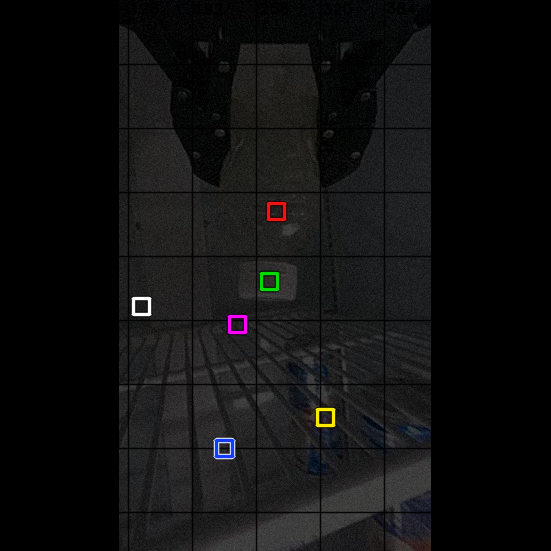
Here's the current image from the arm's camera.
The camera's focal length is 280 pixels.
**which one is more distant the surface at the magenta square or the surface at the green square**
the surface at the magenta square

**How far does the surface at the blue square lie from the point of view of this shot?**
41.2 centimetres

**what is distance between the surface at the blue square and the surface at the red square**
40.3 centimetres

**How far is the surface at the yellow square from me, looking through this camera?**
27.7 centimetres

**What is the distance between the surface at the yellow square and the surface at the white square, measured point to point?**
28.9 centimetres

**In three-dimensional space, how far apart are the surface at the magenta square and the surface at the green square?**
27.6 centimetres

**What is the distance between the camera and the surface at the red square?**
13.3 centimetres

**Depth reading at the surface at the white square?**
40.2 centimetres

